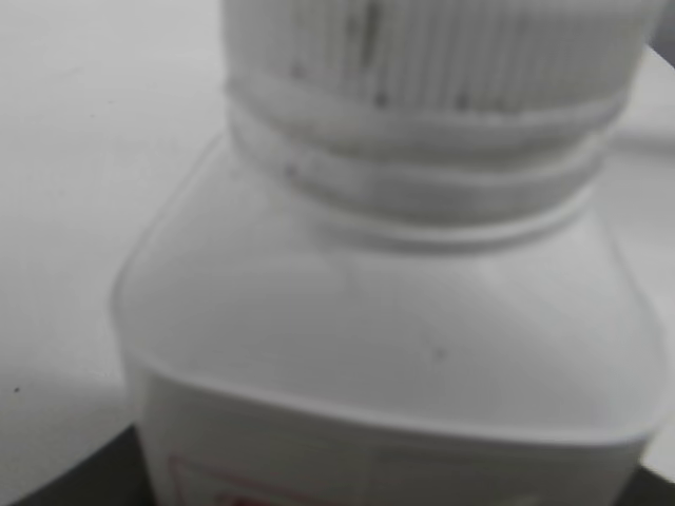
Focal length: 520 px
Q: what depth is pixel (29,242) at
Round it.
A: That's 22 centimeters.
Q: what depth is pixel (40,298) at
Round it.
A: That's 21 centimeters.
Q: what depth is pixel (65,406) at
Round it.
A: That's 18 centimeters.
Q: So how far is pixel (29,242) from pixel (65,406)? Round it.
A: About 8 centimeters, straight-line.
